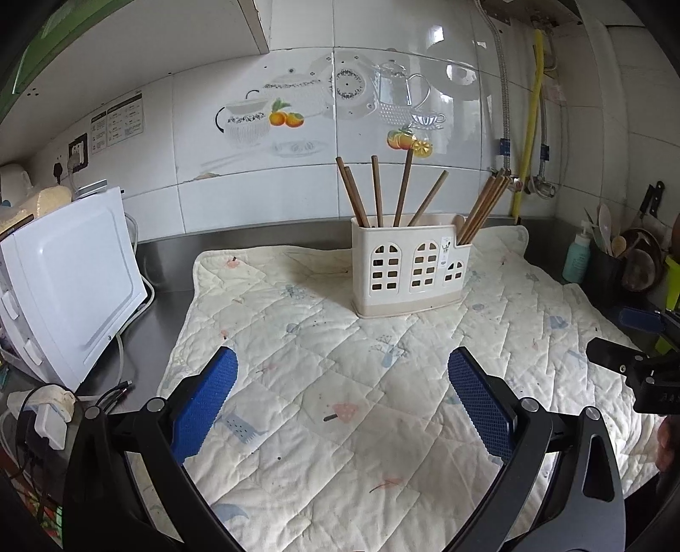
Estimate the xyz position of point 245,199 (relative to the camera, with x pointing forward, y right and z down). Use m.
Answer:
(0.475, -0.192, -0.147)

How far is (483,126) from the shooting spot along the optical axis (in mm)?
465

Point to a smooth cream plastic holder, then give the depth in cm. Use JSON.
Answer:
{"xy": [410, 272], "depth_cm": 37.5}

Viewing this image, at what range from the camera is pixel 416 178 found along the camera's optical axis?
0.505 m

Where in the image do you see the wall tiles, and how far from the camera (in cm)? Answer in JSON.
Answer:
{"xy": [298, 128], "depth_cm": 43.0}

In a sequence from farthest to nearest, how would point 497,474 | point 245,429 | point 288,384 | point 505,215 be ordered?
point 505,215 > point 288,384 > point 245,429 > point 497,474

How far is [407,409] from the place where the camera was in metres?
0.242

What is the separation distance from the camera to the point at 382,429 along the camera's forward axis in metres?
0.223

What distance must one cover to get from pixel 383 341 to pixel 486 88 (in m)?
0.595

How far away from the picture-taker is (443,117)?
451 millimetres

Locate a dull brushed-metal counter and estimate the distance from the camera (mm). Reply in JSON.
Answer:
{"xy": [170, 255], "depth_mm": 480}

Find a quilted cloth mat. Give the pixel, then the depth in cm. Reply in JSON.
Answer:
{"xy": [340, 382], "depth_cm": 28.2}

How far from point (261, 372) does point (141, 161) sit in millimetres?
493

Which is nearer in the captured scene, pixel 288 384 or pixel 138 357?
pixel 288 384

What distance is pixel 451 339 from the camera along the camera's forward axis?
341 millimetres

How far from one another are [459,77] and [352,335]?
1.876 feet

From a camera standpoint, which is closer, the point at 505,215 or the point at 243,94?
the point at 243,94

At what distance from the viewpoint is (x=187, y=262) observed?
491mm

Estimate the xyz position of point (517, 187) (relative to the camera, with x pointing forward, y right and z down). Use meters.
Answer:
(0.459, 0.385, -0.193)

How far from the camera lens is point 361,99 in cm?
42.0

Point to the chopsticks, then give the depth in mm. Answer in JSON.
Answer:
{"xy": [376, 191], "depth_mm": 301}

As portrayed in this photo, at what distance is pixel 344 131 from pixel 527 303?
0.476m
